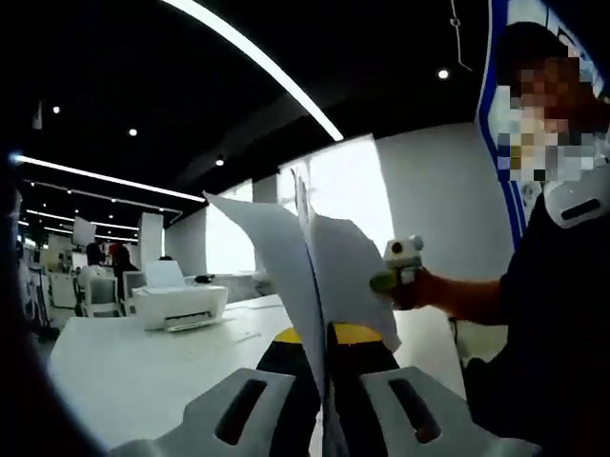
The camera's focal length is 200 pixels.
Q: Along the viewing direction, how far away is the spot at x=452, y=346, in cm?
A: Looks like 31.1 centimeters.
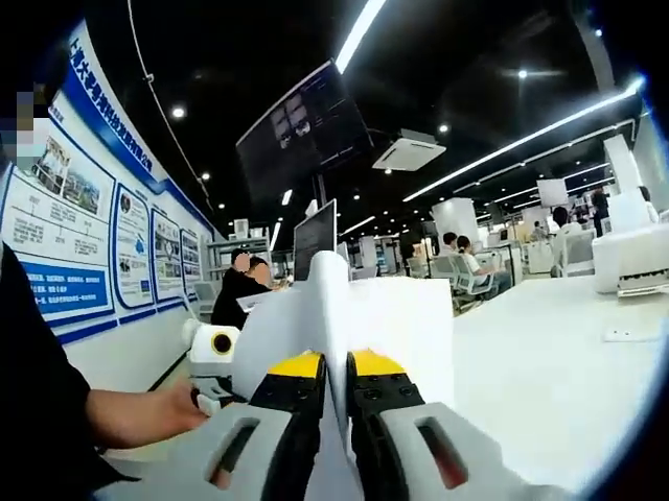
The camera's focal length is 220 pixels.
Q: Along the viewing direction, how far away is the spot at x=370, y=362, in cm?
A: Looks like 9.6 centimeters.
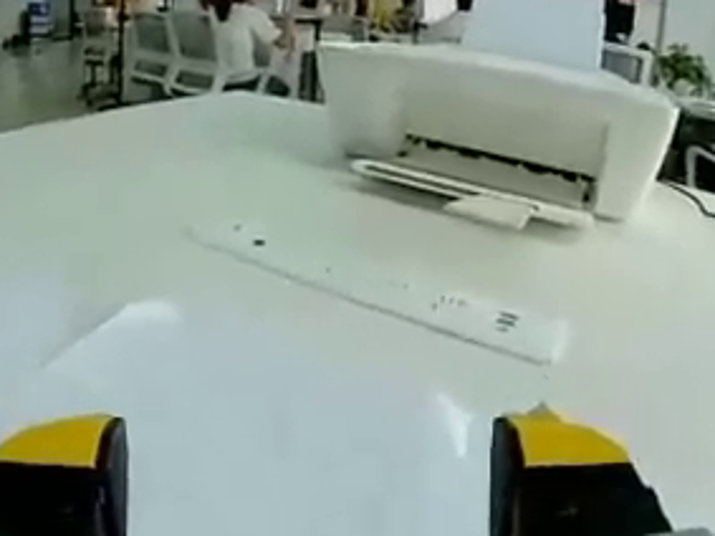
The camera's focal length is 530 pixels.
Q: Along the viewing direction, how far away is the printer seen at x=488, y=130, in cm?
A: Looks like 59.5 centimeters.
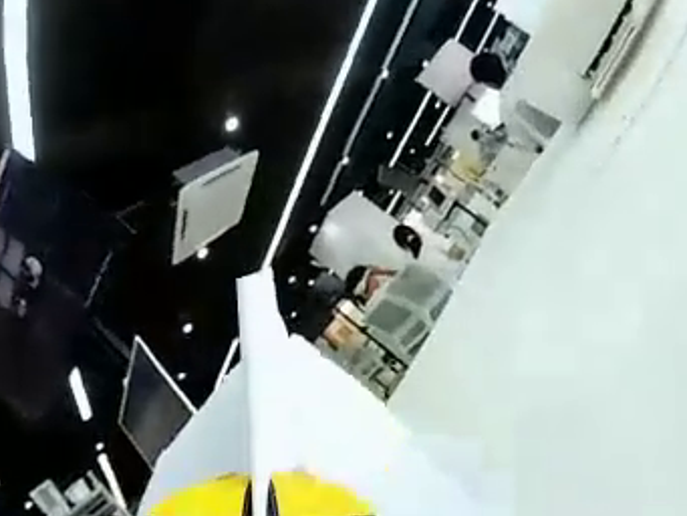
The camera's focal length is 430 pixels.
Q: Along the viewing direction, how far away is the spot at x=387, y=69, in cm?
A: Looks like 541.7 centimeters.
